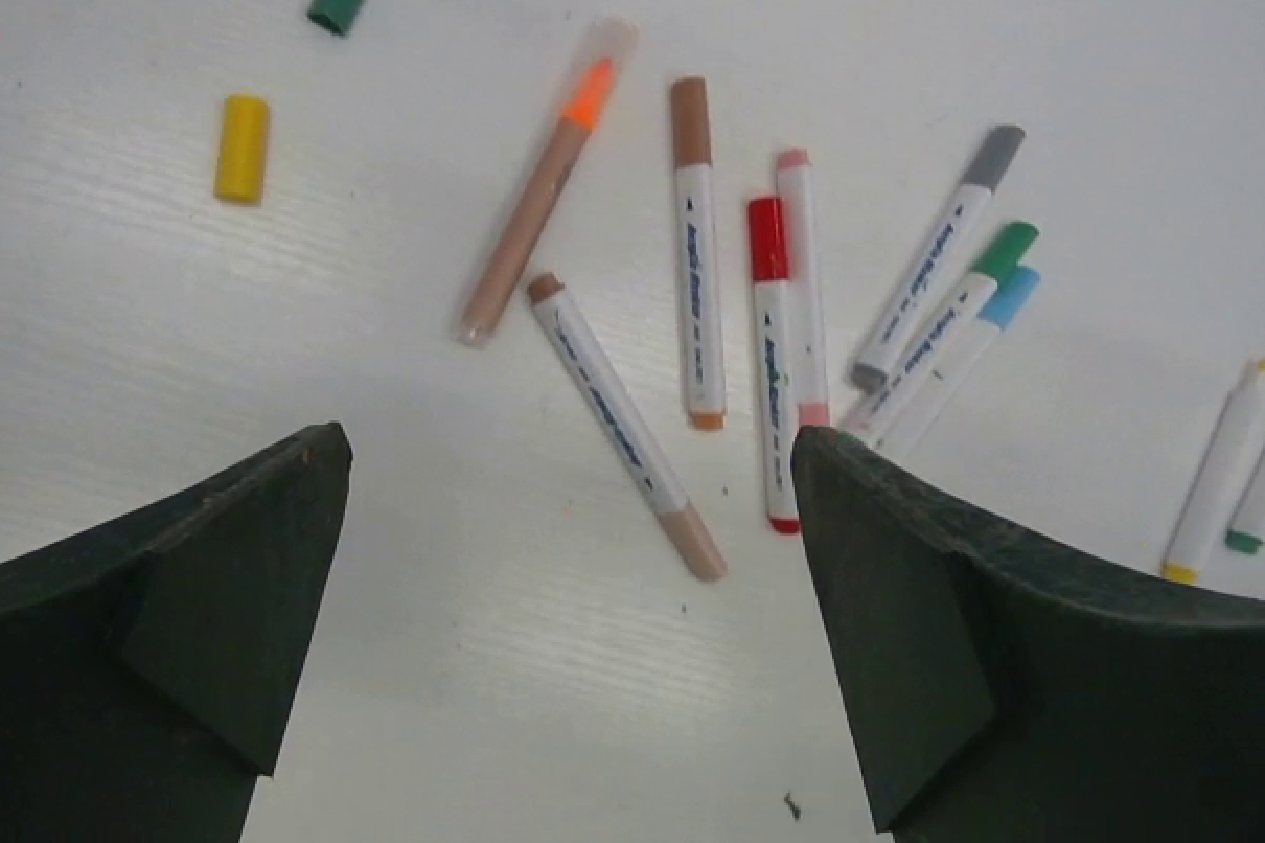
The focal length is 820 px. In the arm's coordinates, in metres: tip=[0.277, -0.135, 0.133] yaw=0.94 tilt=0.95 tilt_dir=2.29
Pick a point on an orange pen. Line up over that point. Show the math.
Orange pen: pixel (611, 38)
Spot straight below the gripper: (473, 411)
Offset right in the image: about 0.046 m
Offset up in the image: about 0.127 m
Image right, in the arm's axes = (cos(yaw), sin(yaw)) = (cos(0.94), sin(0.94)) = (0.590, 0.808)
Image up, in the arm's axes = (-sin(yaw), cos(yaw)) = (-0.808, 0.590)
Move = offset right * image right + offset up * image up = 0.046 * (0.590, 0.808) + 0.127 * (-0.808, 0.590) = (-0.075, 0.112) m
Target = tip + move = (0.277, -0.135) + (-0.075, 0.112) = (0.202, -0.023) m
Distance to move = sqrt((-0.075)^2 + 0.112^2) = 0.135 m
Lined up before the move (within 0.02 m)? 0.135 >= 0.02, so no
